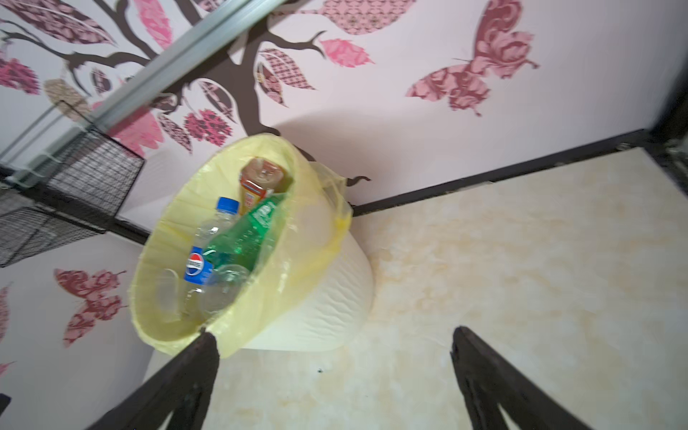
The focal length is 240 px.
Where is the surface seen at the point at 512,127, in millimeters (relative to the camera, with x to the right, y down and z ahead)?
(320, -129, 433)

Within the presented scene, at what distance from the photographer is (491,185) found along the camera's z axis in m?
0.462

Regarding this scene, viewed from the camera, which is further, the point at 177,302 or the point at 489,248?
the point at 489,248

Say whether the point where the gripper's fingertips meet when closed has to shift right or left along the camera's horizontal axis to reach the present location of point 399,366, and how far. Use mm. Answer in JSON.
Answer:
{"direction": "right", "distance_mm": 106}

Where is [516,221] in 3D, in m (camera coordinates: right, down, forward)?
(0.313, 0.028, 0.412)

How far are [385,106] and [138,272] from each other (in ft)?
1.423

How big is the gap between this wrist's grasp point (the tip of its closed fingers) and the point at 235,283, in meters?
0.178

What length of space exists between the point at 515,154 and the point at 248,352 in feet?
2.199

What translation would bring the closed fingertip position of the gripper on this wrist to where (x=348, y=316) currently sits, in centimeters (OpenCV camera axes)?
(2.3, 11.3, 28.3)

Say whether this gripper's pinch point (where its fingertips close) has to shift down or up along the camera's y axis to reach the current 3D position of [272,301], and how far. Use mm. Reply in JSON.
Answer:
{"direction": "down", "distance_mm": 34}

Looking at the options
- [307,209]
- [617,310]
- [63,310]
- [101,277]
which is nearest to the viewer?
[307,209]

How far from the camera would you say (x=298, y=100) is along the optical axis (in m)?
0.411

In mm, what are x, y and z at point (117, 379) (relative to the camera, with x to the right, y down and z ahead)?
(-573, 436, 640)

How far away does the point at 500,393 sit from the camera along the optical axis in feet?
0.227

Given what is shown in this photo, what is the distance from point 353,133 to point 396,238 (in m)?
0.217

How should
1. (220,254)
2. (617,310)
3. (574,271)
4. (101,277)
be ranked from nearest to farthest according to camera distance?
1. (220,254)
2. (617,310)
3. (574,271)
4. (101,277)

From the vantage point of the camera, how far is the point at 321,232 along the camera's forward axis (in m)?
0.259

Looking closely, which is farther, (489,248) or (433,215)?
(433,215)

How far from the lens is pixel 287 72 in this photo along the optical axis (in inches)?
14.67

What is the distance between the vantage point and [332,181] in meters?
0.336

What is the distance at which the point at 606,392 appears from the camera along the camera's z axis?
283 millimetres

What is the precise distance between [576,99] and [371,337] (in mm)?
503

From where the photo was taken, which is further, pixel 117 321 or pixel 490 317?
pixel 117 321

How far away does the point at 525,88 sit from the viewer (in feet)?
1.264

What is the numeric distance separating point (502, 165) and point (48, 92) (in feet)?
2.703

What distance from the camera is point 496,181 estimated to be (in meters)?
0.471

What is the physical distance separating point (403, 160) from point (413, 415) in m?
0.404
